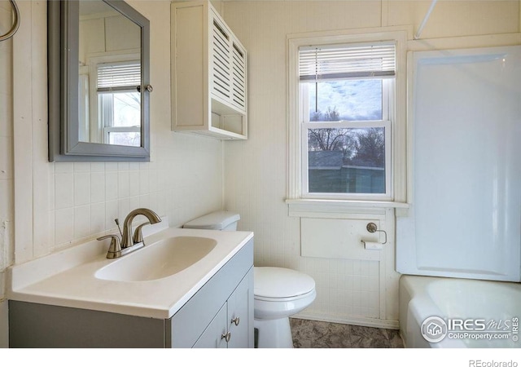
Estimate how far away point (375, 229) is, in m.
1.930
